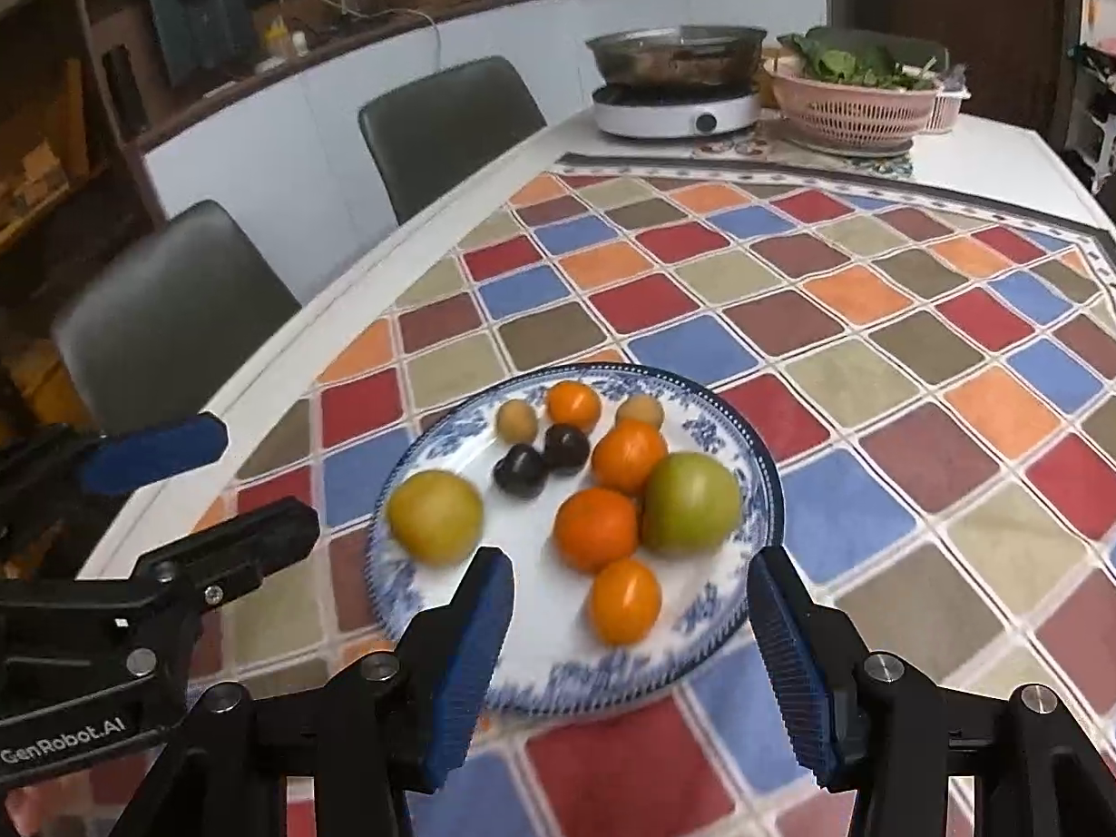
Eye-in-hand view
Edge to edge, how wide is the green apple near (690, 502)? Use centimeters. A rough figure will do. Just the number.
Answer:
5
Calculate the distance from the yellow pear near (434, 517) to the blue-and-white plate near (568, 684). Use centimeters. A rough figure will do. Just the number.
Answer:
10
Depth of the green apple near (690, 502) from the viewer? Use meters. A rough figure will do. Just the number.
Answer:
0.24
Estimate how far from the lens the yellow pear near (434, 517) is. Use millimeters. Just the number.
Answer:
251
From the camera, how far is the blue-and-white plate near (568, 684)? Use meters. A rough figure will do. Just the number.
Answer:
0.22
